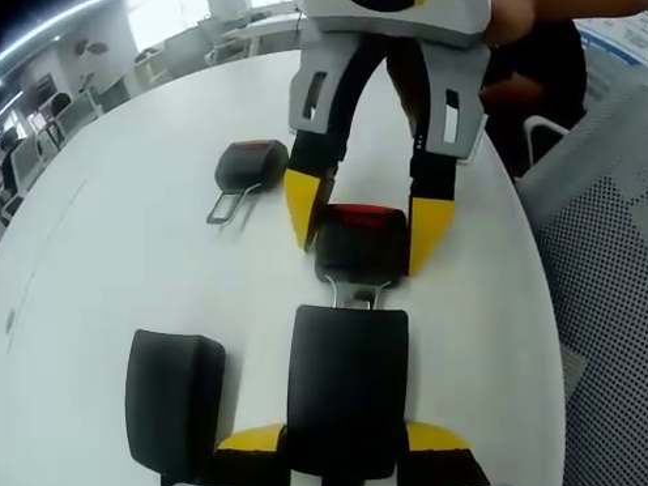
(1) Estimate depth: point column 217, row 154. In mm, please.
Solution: 261mm
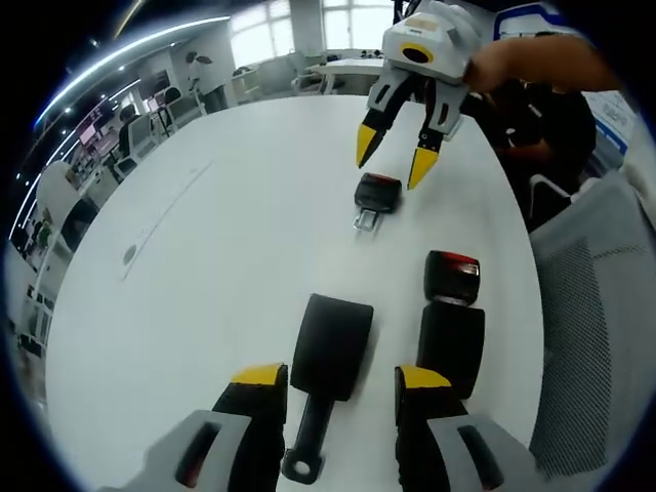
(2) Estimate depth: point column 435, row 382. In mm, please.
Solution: 81mm
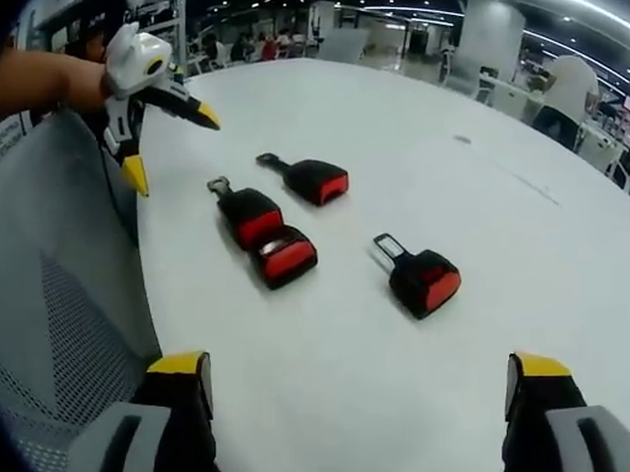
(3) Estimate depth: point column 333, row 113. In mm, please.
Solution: 569mm
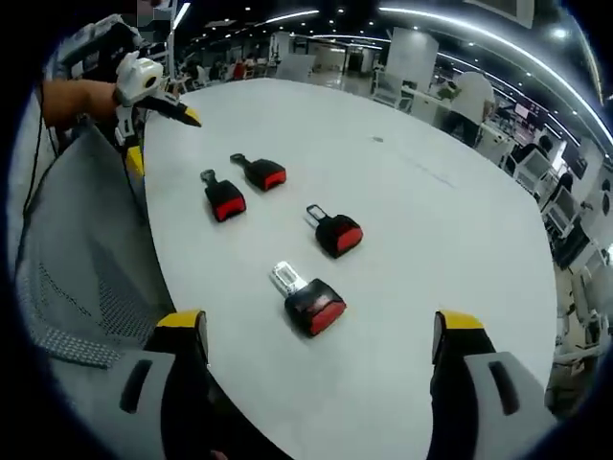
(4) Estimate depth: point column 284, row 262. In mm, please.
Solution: 249mm
